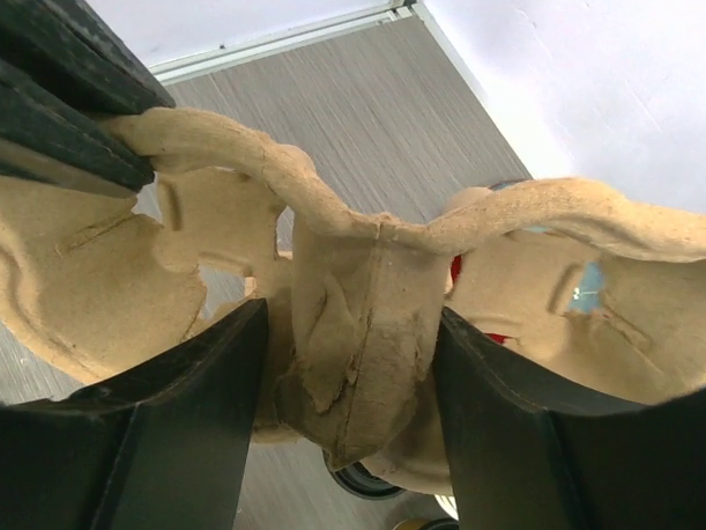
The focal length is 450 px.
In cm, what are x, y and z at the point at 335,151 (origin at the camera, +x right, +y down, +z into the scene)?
(-2.2, -14.5, 57.7)

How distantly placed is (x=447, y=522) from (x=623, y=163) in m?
0.46

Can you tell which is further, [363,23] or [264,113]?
[363,23]

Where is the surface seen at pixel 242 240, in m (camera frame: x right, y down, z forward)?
(-0.031, -0.007, 0.128)

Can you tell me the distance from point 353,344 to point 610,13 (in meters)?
0.56

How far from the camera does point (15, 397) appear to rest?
1.363 ft

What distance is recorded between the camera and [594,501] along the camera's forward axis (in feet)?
0.18

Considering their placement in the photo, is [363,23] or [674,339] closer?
[674,339]

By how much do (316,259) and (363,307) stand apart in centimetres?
1.6

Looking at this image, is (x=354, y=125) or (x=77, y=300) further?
(x=354, y=125)

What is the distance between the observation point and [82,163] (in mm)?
75

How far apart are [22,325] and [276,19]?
25.59 inches

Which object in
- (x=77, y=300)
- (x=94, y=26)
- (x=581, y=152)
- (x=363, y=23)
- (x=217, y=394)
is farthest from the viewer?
(x=363, y=23)

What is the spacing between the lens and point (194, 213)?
0.401 feet

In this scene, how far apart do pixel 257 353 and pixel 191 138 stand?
0.238ft

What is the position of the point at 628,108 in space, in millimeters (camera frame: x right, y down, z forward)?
(320, -182, 520)

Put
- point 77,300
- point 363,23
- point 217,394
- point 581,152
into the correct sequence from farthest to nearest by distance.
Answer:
point 363,23
point 581,152
point 77,300
point 217,394

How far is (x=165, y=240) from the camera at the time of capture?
12.9 centimetres

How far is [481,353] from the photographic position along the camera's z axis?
0.327ft

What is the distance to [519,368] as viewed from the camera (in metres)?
0.09

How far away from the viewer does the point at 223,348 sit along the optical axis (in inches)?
4.04

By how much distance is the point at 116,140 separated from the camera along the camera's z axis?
0.08 m

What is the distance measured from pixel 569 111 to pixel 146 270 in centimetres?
60.5
